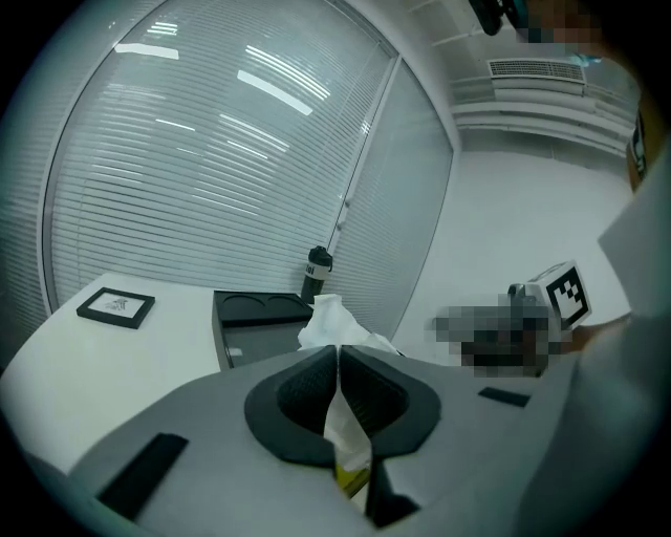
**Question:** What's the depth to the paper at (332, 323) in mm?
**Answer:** About 122 mm.

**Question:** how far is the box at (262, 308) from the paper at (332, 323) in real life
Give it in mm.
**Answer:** About 214 mm.

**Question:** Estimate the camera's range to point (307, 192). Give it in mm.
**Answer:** About 530 mm.

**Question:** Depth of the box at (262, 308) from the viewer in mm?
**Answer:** About 282 mm.

